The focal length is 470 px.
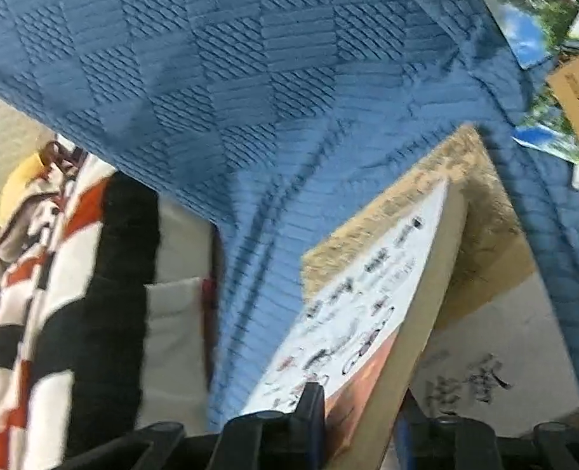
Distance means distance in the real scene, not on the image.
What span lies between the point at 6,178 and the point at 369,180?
167.7 centimetres

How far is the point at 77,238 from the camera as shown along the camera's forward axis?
21.59 inches

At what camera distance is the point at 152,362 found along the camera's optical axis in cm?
45.2

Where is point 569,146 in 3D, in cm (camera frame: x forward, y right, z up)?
(23.0, 15.4, 5.5)

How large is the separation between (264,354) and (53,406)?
21.8 centimetres

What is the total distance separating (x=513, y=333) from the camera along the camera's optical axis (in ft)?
0.702

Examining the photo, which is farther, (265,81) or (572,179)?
(265,81)

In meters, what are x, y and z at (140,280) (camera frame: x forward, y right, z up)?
(0.505, -0.166, -0.046)

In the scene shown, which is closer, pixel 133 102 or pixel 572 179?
pixel 572 179

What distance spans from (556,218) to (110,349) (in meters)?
0.405

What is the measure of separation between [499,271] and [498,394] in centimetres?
6.7

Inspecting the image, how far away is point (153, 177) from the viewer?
0.502 meters

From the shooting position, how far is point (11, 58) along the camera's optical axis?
39.4 centimetres

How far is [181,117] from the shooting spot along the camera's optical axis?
450mm

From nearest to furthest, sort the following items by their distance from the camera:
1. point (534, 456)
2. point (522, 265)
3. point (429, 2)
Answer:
point (534, 456) < point (522, 265) < point (429, 2)

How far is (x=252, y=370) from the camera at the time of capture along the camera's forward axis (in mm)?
412

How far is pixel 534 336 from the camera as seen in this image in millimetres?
204

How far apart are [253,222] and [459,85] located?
253 millimetres

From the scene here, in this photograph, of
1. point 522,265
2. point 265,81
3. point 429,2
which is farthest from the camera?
point 265,81

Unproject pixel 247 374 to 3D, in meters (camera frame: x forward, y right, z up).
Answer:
(0.414, -0.039, -0.125)

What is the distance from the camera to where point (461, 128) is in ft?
0.985

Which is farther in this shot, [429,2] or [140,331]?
[140,331]

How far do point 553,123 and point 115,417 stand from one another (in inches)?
16.70
